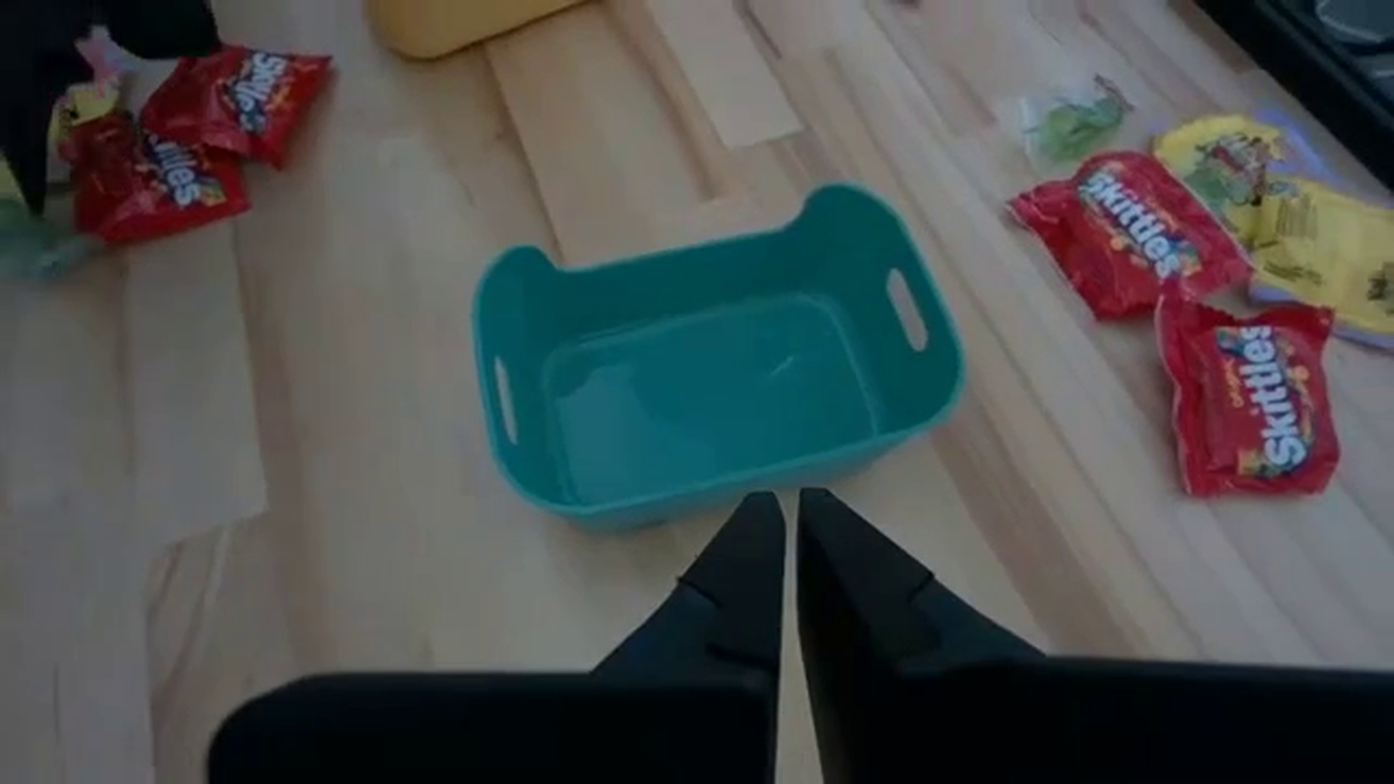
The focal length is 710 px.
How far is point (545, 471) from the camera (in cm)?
26.0
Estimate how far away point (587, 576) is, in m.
0.259
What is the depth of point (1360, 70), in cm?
35.0
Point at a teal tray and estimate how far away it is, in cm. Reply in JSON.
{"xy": [719, 373], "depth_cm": 29.1}
